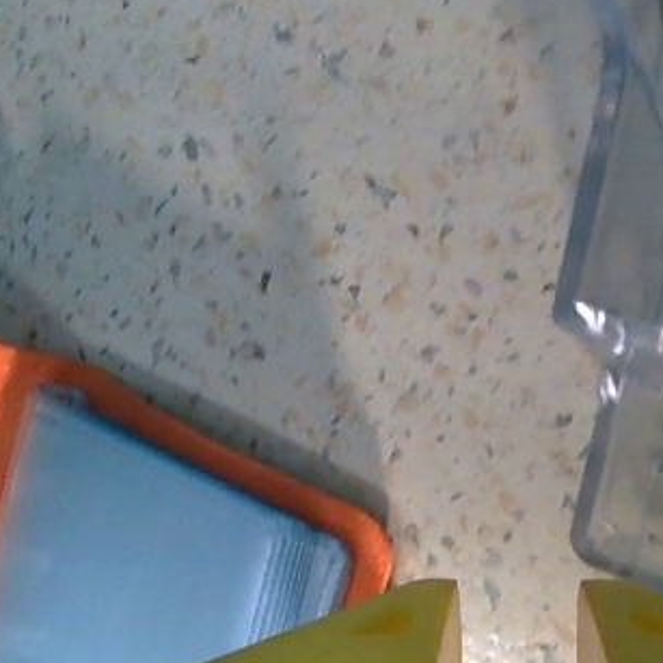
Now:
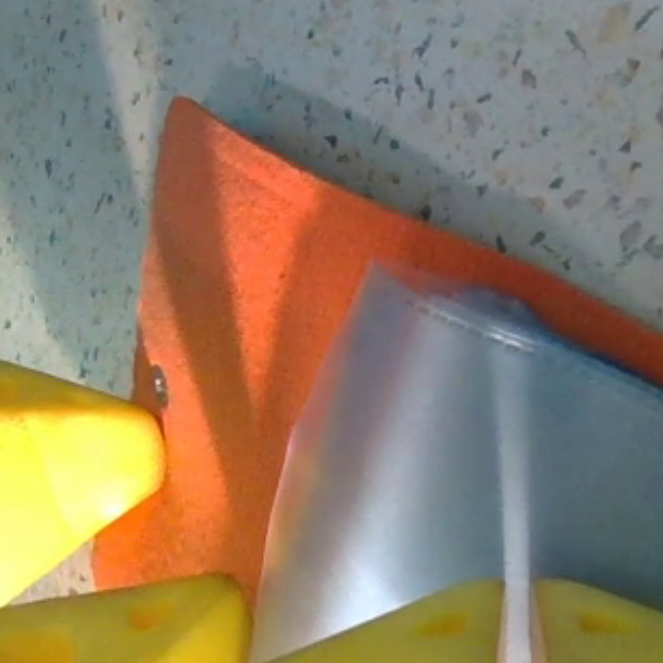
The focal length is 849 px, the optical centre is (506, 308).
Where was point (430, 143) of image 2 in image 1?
[35, 284]
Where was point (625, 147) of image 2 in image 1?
[152, 289]
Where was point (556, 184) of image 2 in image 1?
[114, 313]
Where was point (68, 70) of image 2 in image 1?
out of view
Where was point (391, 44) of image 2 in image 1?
[5, 212]
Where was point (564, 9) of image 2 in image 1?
[114, 197]
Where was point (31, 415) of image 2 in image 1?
out of view
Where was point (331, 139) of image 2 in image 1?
out of view
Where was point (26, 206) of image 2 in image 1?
out of view
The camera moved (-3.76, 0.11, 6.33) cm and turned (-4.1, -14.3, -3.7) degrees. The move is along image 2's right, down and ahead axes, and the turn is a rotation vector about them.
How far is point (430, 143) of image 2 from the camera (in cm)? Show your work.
Same point in image 1: (35, 284)
Lens distortion: small
Without the rotation = (35, 284) rotated by (4.1, 14.3, 3.7) degrees = (285, 207)
Parallax in x = 285 − 430 = -145 px
Pixels from centre = 285 − 506 = -221 px
Depth = (focal length × move right − pixels from centre × move ahead) / parallax = (849 × (-3.76) − (-221) × 6.33) / (-145) = (-3192.24 − (-1398.93)) / (-145) = -1793.31 / (-145) = 12.4 cm
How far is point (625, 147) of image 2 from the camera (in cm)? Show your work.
Same point in image 1: (152, 289)
Lens distortion: small
Without the rotation = (152, 289) rotated by (4.1, 14.3, 3.7) degrees = (384, 216)
Parallax in x = 384 − 625 = -241 px
Pixels from centre = 384 − 506 = -122 px
Depth = (focal length × move right − pixels from centre × move ahead) / parallax = (849 × (-3.76) − (-122) × 6.33) / (-241) = (-3192.24 − (-772.26)) / (-241) = -2419.98 / (-241) = 10.0 cm
